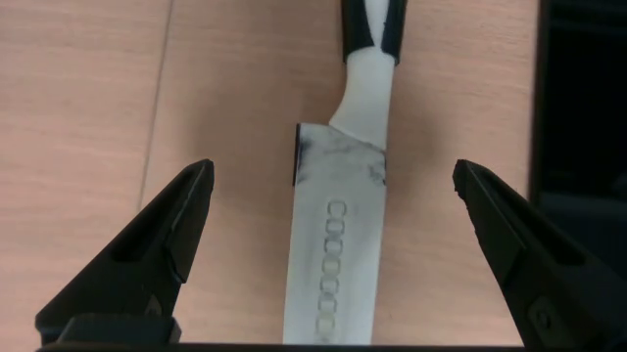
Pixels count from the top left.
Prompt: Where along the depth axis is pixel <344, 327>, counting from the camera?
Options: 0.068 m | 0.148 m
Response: 0.148 m

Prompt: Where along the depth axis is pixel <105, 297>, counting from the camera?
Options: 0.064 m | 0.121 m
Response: 0.064 m

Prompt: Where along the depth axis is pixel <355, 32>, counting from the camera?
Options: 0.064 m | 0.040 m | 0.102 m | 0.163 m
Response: 0.163 m

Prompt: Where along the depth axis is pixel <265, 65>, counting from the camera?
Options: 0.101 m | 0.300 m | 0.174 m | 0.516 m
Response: 0.174 m

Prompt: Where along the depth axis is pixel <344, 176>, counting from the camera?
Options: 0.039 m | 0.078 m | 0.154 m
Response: 0.154 m

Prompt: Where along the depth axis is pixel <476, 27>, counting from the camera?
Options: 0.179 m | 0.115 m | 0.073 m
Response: 0.179 m

